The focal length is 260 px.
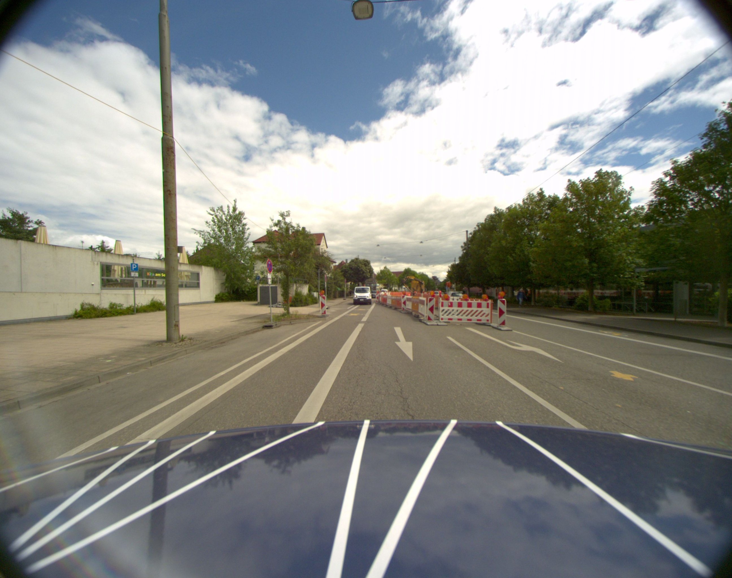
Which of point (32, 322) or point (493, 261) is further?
point (493, 261)

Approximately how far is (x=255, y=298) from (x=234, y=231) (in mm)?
7686

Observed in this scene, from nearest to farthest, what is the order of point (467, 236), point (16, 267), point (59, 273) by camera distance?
point (16, 267)
point (59, 273)
point (467, 236)

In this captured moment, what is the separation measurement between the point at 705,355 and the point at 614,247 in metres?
10.3

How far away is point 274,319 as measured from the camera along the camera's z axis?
1287 cm

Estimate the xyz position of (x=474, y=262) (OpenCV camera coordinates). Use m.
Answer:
(12.39, -3.40, 29.91)

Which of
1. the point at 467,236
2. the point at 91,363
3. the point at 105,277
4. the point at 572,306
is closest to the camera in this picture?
the point at 91,363

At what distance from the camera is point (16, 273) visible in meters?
10.7

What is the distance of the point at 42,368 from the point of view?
518 centimetres

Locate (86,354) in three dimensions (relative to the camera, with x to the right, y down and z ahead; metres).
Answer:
(-6.85, 1.53, 6.27)

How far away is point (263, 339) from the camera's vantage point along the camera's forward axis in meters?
9.08

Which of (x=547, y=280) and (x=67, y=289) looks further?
(x=547, y=280)

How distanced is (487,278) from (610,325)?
16.5m

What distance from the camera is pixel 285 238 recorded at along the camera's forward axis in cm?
1347

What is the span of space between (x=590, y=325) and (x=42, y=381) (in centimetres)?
1777

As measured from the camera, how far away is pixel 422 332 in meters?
10.3

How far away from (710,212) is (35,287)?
28789 mm

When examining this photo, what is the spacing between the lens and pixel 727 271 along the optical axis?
31.8 ft

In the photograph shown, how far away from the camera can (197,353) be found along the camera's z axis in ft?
23.0

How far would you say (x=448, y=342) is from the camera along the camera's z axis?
8288 mm

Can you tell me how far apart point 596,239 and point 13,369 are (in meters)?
25.8

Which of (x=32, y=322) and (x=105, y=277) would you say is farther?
(x=105, y=277)

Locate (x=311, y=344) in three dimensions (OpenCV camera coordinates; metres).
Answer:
(-1.73, 1.65, 8.01)
